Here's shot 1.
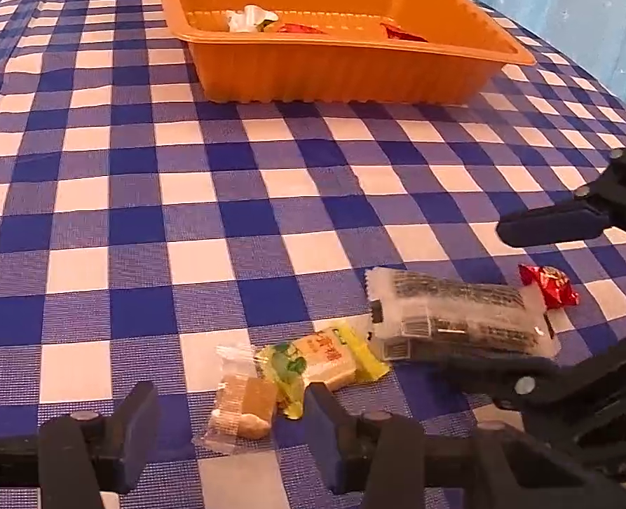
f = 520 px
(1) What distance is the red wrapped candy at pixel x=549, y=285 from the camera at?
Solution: 24.3 centimetres
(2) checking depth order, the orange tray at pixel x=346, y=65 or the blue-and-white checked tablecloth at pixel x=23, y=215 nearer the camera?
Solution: the blue-and-white checked tablecloth
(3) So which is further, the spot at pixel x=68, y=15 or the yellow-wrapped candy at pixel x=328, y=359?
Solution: the spot at pixel x=68, y=15
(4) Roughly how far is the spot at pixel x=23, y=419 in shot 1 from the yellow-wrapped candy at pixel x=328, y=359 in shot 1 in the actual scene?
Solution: 11.8 centimetres
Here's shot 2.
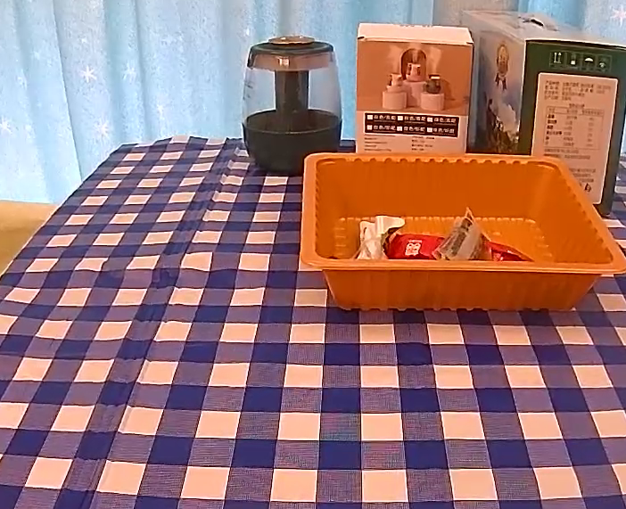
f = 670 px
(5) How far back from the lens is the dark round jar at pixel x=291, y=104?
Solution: 84.6 centimetres
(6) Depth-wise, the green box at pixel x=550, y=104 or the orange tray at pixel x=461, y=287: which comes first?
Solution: the orange tray
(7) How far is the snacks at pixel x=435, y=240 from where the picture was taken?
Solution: 61.1 centimetres
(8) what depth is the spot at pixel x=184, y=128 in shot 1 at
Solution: 31.4 centimetres
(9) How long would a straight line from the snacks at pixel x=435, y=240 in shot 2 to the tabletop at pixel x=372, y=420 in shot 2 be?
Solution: 22.0 centimetres
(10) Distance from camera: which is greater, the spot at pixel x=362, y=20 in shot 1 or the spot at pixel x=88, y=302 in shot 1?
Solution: the spot at pixel x=362, y=20 in shot 1
